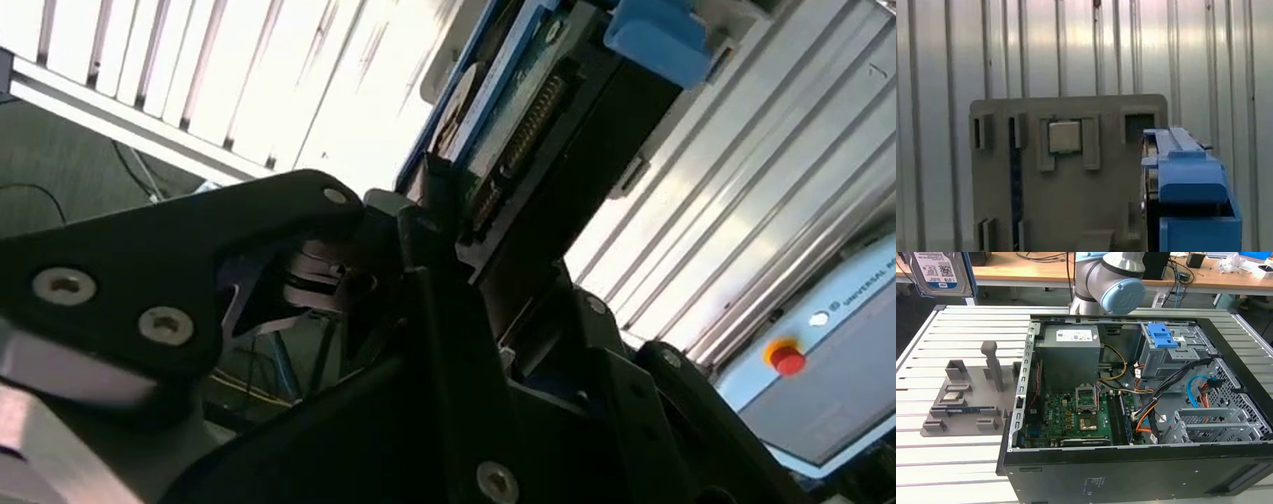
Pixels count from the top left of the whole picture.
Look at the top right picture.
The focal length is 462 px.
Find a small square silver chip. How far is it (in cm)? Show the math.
Pixel: (1064, 138)
Endpoints: (1048, 137), (1081, 137)
Apparent span = 1081 − 1048 = 33 px
Real span ≈ 3.3 cm
Depth = focal length × real span / apparent span = 462 × 3.3 / 33 = 46.2 cm
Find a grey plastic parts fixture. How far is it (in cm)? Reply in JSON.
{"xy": [1057, 208], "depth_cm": 48.4}
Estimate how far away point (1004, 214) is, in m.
0.48
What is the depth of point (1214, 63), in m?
0.49
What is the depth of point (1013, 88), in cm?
49.2
